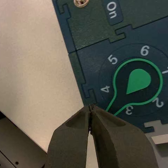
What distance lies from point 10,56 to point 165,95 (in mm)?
274

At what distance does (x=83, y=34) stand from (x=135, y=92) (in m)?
0.08

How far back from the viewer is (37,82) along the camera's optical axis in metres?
0.28

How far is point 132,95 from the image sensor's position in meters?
0.15

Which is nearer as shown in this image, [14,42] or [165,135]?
[165,135]

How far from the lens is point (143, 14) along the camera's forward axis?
5.80 inches

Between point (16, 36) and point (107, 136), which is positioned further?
point (16, 36)

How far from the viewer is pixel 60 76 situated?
26.5 centimetres

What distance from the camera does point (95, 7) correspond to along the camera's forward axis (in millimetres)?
159

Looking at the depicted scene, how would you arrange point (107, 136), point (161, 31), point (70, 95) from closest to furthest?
point (107, 136) → point (161, 31) → point (70, 95)

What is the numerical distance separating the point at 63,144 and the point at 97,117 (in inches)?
1.56

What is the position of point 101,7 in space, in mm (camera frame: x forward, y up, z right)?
(157, 81, 18)

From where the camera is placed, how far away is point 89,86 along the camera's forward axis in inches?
6.48

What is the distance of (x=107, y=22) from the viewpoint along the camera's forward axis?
157 mm

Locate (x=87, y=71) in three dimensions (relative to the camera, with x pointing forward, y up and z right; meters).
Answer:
(0.164, 0.014, 0.004)

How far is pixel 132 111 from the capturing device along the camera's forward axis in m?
0.16

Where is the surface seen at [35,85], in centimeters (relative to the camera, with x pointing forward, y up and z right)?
(28.0, -0.3, -9.2)

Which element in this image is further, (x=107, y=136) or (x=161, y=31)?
(x=161, y=31)

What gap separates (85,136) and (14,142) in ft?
1.55

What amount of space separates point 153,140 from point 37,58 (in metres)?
0.22

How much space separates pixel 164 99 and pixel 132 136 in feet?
0.30

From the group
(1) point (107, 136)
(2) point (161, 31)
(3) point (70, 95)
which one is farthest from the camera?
(3) point (70, 95)

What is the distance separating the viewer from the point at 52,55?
265mm
